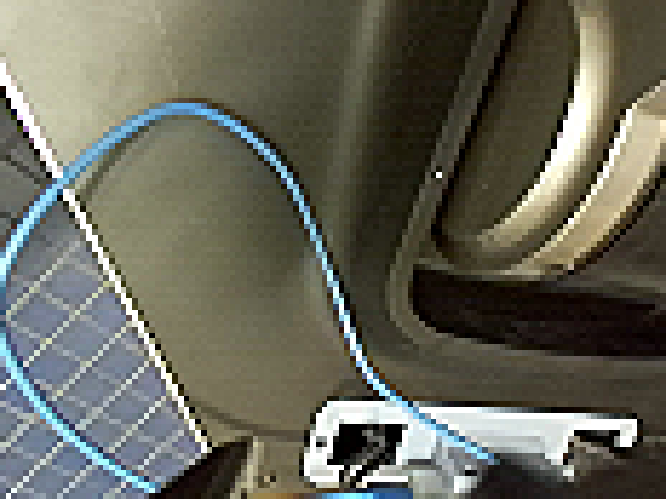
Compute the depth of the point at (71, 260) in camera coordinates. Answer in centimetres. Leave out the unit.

54.0

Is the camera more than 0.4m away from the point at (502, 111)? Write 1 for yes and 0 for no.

0

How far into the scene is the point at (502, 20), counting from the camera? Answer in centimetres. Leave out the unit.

18.6

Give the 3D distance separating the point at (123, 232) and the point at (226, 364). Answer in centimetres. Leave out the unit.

8.0

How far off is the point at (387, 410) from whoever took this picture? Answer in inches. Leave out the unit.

10.9

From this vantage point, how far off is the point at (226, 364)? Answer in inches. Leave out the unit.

9.7

